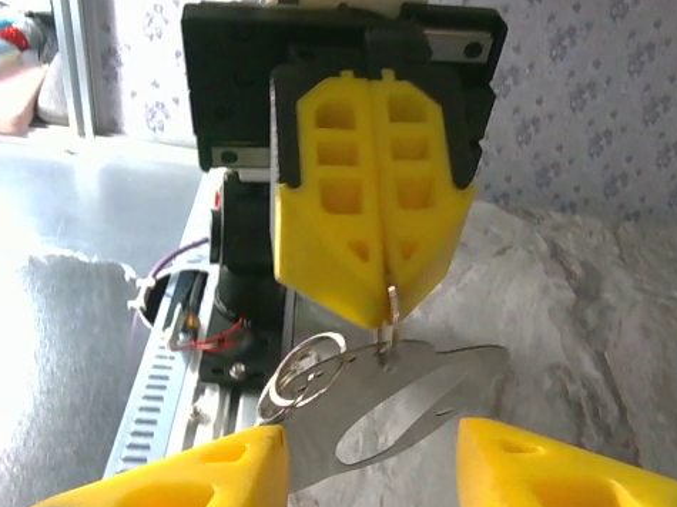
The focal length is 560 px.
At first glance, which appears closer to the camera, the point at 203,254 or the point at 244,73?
the point at 244,73

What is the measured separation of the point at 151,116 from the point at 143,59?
8.0 centimetres

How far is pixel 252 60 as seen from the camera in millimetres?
163

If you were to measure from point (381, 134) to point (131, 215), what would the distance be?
0.562 m

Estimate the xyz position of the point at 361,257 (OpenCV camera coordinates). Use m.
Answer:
(0.006, 0.001, 0.133)

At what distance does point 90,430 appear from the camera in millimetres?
439

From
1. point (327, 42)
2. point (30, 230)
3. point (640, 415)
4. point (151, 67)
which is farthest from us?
point (151, 67)

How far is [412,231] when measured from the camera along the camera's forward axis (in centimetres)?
13.4

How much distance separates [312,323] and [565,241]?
0.398 m

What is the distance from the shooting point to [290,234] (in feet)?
0.449

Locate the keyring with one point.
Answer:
(392, 304)

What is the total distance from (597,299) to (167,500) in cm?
67.7

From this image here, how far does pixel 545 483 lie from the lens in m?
0.071

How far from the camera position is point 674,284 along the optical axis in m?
0.714

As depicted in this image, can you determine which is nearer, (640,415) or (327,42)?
(327,42)

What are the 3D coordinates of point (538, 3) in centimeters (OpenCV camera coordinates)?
(25.1, -31.5, 67.8)

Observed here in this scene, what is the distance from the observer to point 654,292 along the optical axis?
2.273 ft

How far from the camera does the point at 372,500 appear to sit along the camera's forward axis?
1.401 feet
